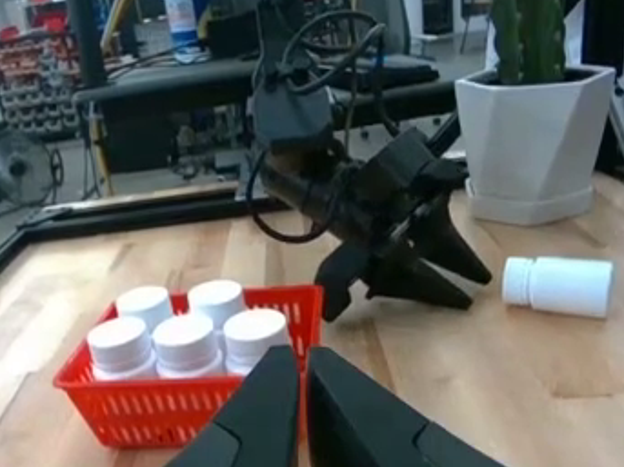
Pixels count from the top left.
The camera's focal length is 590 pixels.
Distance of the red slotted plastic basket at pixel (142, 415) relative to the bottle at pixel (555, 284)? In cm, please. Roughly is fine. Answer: 28
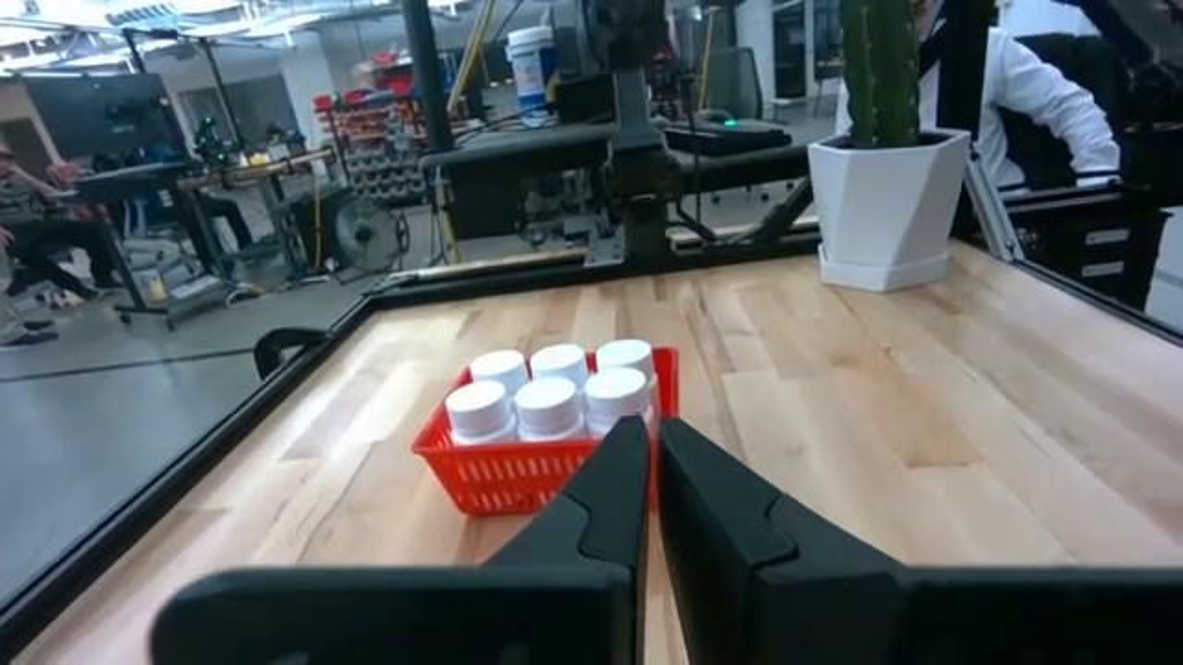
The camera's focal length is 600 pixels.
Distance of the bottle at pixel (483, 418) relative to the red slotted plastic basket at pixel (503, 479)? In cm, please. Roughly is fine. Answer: 4
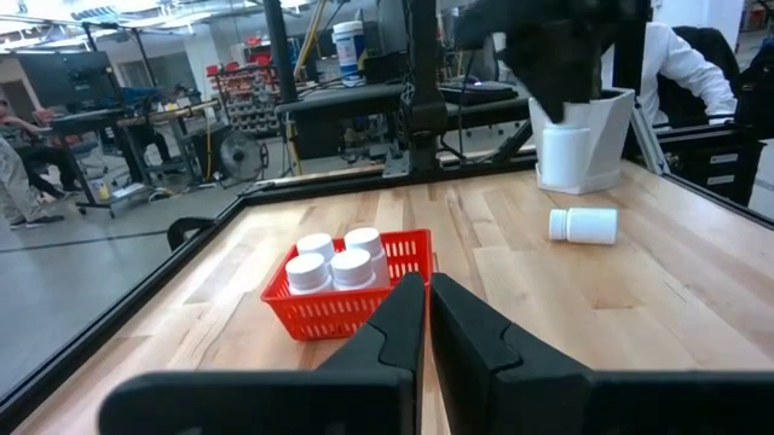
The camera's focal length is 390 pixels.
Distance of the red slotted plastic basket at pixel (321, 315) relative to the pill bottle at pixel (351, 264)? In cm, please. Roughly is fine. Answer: 5
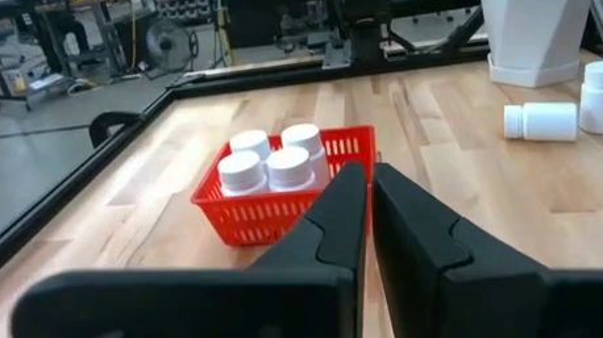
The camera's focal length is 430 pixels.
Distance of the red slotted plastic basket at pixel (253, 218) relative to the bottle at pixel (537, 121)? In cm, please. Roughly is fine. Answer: 29
